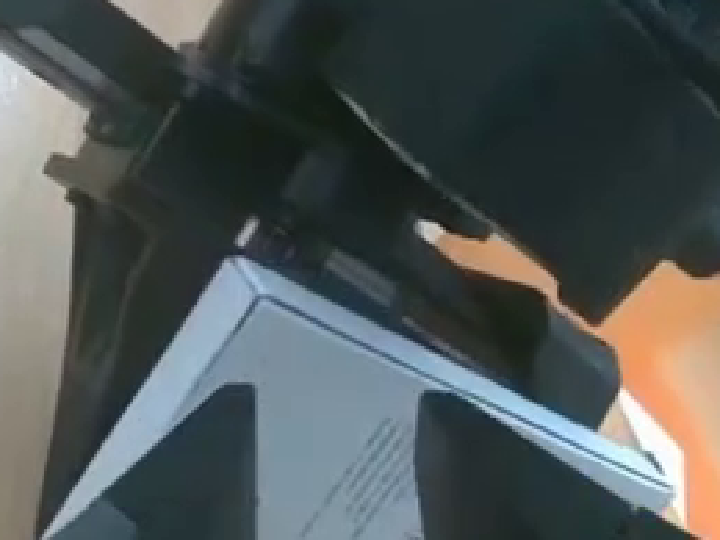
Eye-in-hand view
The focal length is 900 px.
Please identify which of the spot at pixel x=137, y=311 and the spot at pixel x=236, y=353 is nearest the camera.
A. the spot at pixel x=236, y=353
B. the spot at pixel x=137, y=311
A.
What's the depth to the spot at pixel x=156, y=167?
A. 285 mm
B. 162 mm
B.
The spot at pixel x=444, y=386 — depth?
A. 157 mm
B. 301 mm
A.
How far does the camera sit from the spot at pixel x=26, y=6?
A. 231 mm
B. 141 mm
C. 378 mm
D. 86 mm
B.
Distance from camera: which is greater, the spot at pixel x=228, y=508 or the spot at pixel x=599, y=247?
A. the spot at pixel x=228, y=508
B. the spot at pixel x=599, y=247
B.
What is the distance between the spot at pixel x=137, y=311 and the spot at pixel x=444, y=386, measured point to point?
A. 127 mm
B. 519 mm
C. 62 mm
D. 256 mm
C.
Could you work out the distance between the spot at pixel x=156, y=167 and the spot at pixel x=228, y=508?
A. 95 mm
B. 45 mm
A.
